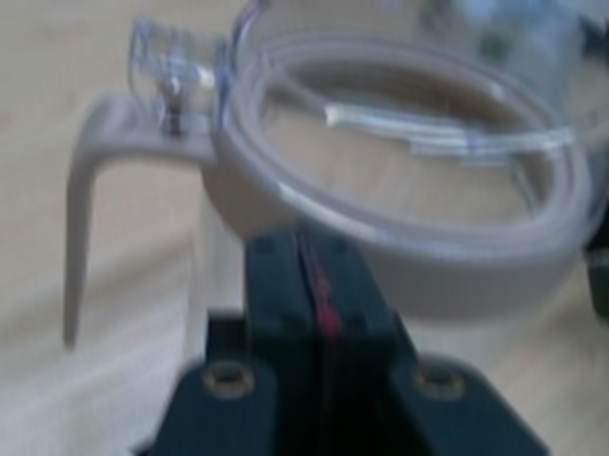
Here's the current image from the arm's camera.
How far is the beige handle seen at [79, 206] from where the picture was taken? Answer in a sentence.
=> The z-distance from the camera to the beige handle seen at [79, 206] is 13.0 cm.
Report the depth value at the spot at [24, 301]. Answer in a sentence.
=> The spot at [24, 301] lies at roughly 18.8 cm from the camera.
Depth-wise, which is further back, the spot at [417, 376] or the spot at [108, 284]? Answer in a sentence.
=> In terms of distance to the camera, between the spot at [417, 376] and the spot at [108, 284] the larger belongs to the spot at [108, 284].
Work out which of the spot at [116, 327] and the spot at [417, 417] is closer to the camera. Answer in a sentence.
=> Measured from the camera, the closer of the spot at [116, 327] and the spot at [417, 417] is the spot at [417, 417].
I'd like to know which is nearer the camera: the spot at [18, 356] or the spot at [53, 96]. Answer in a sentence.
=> Of the spot at [53, 96] and the spot at [18, 356], the one nearer the lens is the spot at [18, 356].
